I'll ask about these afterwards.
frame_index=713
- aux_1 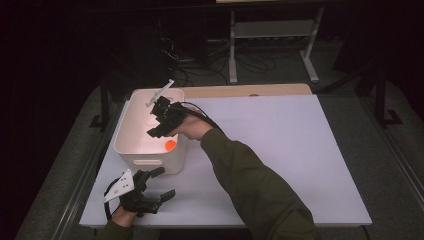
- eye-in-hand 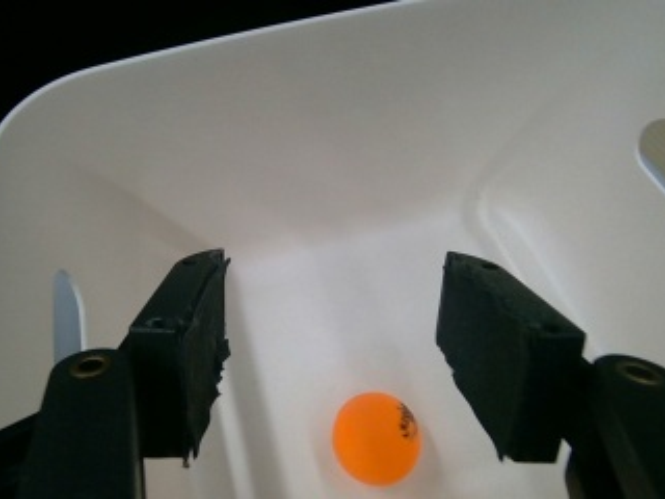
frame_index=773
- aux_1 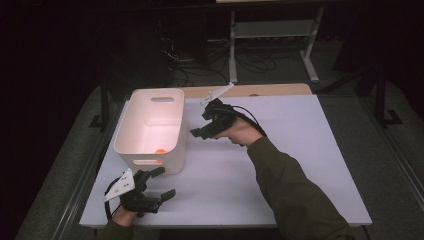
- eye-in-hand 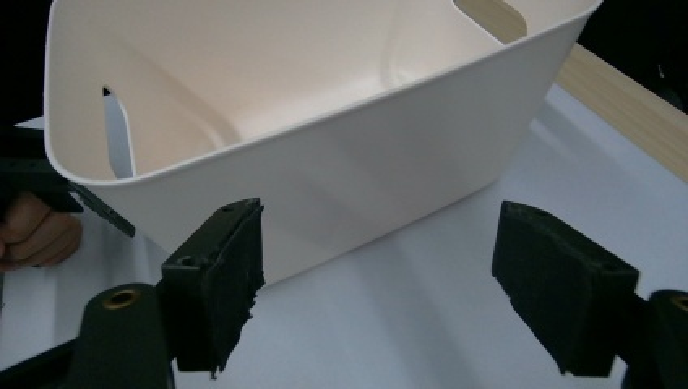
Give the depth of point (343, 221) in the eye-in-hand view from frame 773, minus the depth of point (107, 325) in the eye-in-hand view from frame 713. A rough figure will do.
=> 0.03 m
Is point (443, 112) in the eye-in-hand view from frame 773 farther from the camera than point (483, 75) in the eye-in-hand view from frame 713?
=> no
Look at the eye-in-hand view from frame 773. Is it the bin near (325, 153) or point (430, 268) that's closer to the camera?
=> the bin near (325, 153)
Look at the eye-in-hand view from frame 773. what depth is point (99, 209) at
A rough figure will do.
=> 0.20 m
